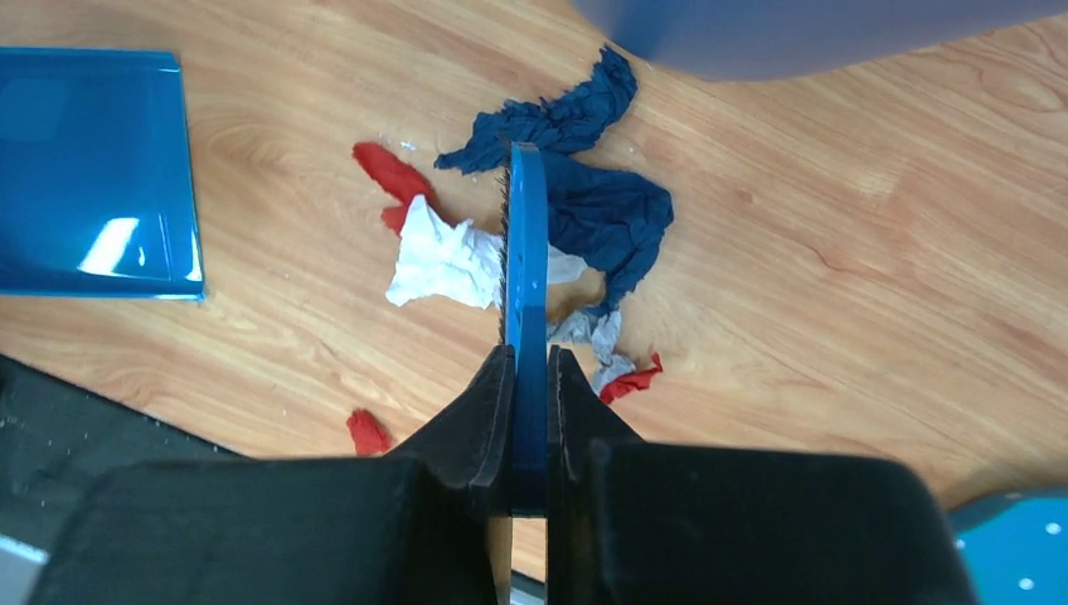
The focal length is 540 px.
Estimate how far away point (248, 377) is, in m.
0.316
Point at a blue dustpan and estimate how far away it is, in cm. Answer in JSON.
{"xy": [98, 213], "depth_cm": 29.6}
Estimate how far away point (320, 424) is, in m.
0.320
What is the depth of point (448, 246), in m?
0.283
